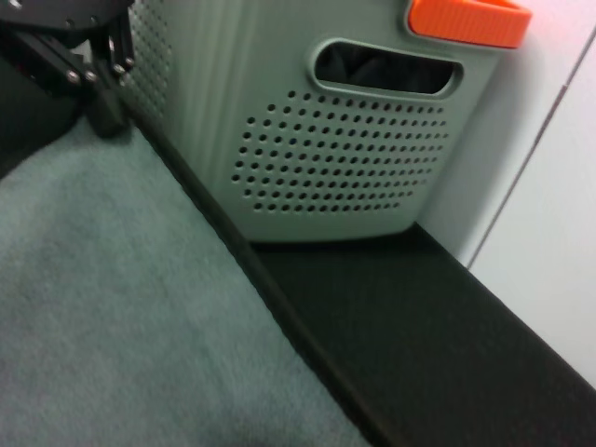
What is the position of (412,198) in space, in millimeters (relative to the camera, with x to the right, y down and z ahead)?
(86, -21, 448)

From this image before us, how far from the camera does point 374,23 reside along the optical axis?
0.32 metres

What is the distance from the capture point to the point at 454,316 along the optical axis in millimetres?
408

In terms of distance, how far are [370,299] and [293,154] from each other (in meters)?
0.12

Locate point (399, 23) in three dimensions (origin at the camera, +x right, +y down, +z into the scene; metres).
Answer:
(0.055, -0.115, 0.324)

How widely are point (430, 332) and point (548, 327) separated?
9.9cm

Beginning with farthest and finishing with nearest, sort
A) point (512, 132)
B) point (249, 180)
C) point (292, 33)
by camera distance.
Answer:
point (512, 132) > point (249, 180) > point (292, 33)

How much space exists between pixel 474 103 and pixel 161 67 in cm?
21.9

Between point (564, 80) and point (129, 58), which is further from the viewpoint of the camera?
point (564, 80)

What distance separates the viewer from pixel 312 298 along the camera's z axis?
374 millimetres

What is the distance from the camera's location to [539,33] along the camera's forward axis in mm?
413

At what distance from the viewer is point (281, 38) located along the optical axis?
30.8 cm

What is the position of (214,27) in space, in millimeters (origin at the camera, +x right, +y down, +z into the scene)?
(-48, -106, 305)

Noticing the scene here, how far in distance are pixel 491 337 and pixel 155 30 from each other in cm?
30.3

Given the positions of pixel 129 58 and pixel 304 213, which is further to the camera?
pixel 304 213

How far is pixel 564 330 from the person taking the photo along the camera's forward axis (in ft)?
1.33

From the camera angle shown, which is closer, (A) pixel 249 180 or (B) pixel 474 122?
(A) pixel 249 180

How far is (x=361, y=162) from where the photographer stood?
0.39 meters

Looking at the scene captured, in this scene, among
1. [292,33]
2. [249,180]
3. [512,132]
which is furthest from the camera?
[512,132]

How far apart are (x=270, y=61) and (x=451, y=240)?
9.88 inches

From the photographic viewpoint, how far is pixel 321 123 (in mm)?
356

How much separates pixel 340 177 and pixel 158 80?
13.5cm

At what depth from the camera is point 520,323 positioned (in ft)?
1.40
